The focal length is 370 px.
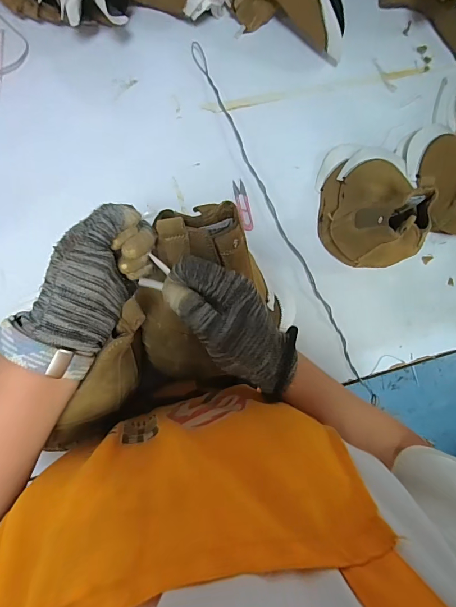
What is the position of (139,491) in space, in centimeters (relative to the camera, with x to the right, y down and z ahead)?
(-5.7, 12.0, 23.5)

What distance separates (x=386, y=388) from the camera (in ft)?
5.10

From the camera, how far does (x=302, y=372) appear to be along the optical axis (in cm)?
33.7

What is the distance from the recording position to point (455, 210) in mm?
637

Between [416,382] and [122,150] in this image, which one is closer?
[122,150]

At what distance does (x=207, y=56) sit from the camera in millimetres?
739

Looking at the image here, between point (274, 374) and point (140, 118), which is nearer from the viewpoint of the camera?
point (274, 374)

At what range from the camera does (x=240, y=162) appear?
0.72 m

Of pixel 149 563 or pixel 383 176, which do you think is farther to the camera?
pixel 383 176

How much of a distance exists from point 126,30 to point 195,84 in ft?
0.59

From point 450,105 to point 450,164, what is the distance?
0.21 m

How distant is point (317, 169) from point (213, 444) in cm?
62.3

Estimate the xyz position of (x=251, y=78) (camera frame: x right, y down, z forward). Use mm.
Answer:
(47, -456, 743)

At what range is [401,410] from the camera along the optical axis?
1.57 meters

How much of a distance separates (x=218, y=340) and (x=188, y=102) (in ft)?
2.07

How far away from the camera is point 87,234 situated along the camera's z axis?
277 millimetres

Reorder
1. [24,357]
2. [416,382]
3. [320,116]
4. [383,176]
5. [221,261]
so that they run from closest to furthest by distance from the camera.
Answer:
[24,357] < [221,261] < [383,176] < [320,116] < [416,382]

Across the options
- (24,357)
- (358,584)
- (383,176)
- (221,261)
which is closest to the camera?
(358,584)

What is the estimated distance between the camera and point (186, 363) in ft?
1.45

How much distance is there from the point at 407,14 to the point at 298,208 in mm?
542

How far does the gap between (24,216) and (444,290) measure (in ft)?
2.73

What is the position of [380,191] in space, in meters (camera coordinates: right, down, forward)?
(0.274, -0.202, 0.659)

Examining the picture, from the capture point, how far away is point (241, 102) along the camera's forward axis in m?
0.73
